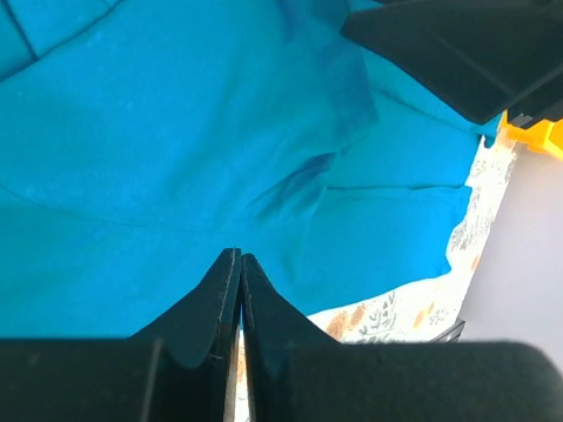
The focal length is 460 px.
Measure how far the surface at column 80, row 22 and the surface at column 516, row 194 are from each other. Report lengths in meters. No need to be exact. Just the number.
0.81
Which is farther out, the surface at column 2, row 108 or the surface at column 108, row 252?
surface at column 108, row 252
What's the distance to the surface at column 516, row 194 from the camera position? Report lengths in meters. No need to be exact. Just the number.
0.82
Determine whether the surface at column 80, row 22 is positioned at a distance of less than 0.1 meters from the camera.
no
please estimate depth for the surface at column 226, row 274
Report lengths in meters. No need to be exact. Just the number.
0.12
